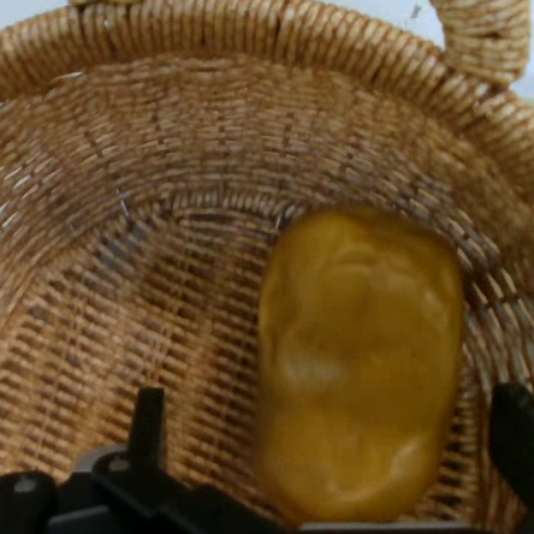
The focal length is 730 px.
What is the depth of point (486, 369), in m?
0.221
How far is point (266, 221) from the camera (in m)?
0.243
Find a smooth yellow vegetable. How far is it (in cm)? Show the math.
Location: (357, 362)
Edges: (259, 362), (460, 369)
Size in the image = √((460 − 259)² + (369 − 362)²) = 201 px
Real size ≈ 5.2 cm
Distance from the camera = focal length × real size ÷ size in the image = 730 × 5.2 ÷ 201 = 18.9 cm
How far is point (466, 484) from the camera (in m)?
0.227
